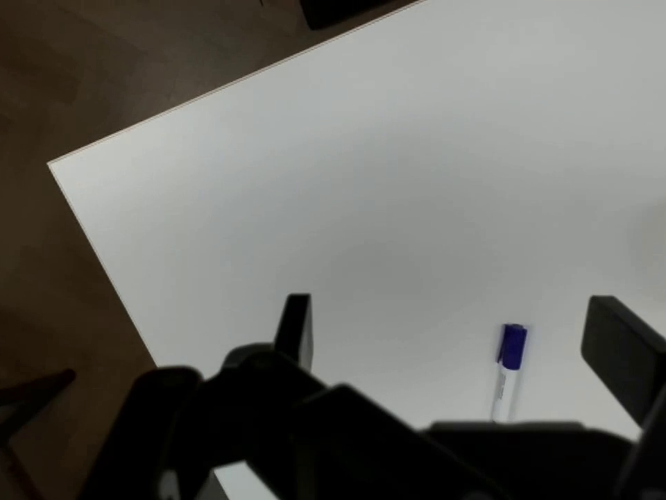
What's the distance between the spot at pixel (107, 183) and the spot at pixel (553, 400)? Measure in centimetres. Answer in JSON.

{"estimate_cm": 44.3}

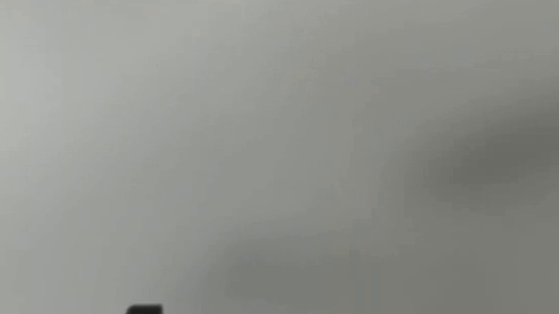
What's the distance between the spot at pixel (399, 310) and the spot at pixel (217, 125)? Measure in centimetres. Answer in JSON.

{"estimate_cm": 9.3}

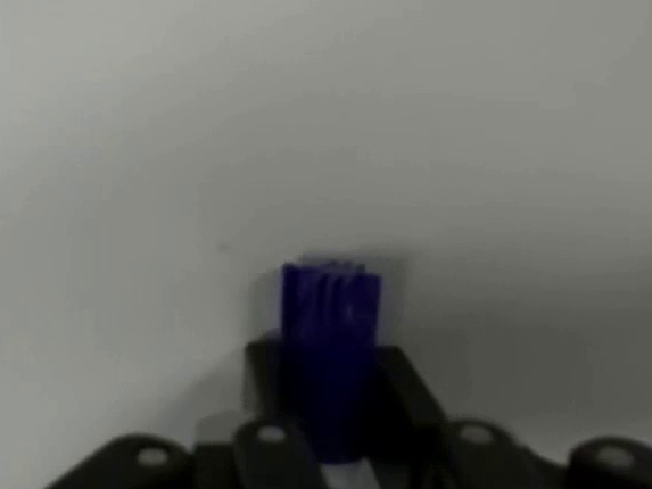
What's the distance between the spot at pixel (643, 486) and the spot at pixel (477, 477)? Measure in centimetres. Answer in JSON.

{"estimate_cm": 2.2}

